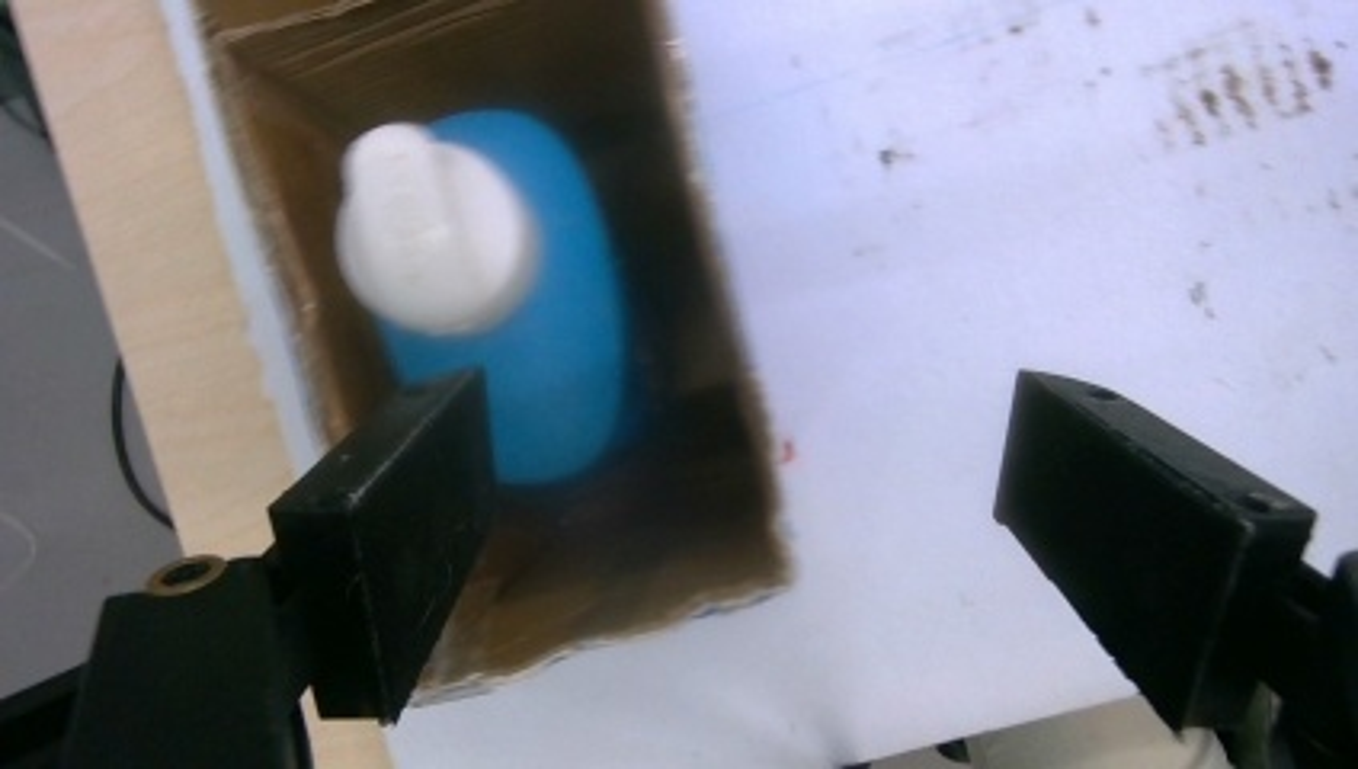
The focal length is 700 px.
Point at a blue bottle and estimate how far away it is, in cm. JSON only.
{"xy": [552, 370], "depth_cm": 14.6}
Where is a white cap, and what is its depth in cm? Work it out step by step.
Location: (433, 225)
Endpoints: (427, 330), (448, 142)
Size in the image = √((448 - 427)² + (330 - 142)²) = 189 px
True size ≈ 3.2 cm
Distance = focal length × true size / size in the image = 700 × 3.2 / 189 = 11.9 cm
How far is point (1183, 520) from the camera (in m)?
0.070
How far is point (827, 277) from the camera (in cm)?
30.5
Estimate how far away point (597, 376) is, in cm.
15.2
